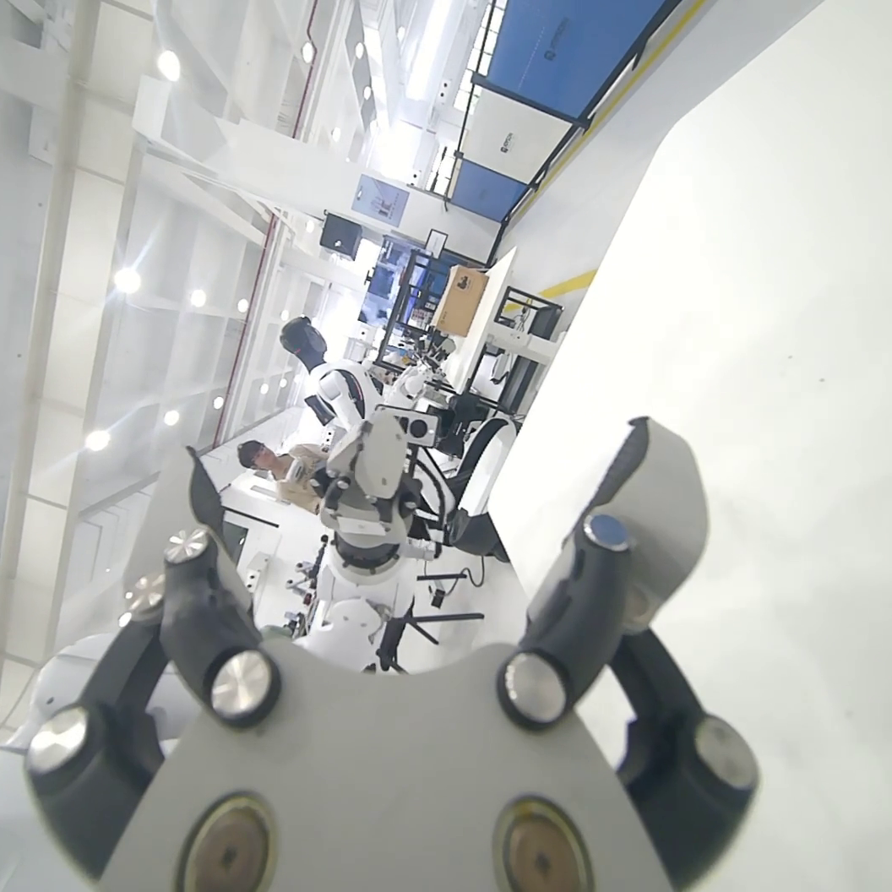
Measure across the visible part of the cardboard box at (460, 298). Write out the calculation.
True span ~ 33.4 cm
Edge pixels: (448, 333), (471, 268)
Span in pixels = sqrt((471 - 448)**2 + (333 - 268)**2) = 69 px
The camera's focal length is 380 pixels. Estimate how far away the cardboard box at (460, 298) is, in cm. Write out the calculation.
Depth = focal length * true span / span in pixels = 380 * 33.4 / 69 = 183.9 cm
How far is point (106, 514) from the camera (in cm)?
380.0
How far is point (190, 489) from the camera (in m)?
0.096
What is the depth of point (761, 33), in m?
1.402
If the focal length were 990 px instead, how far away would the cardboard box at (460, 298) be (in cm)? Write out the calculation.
Depth = focal length * true span / span in pixels = 990 * 33.4 / 69 = 479.2 cm
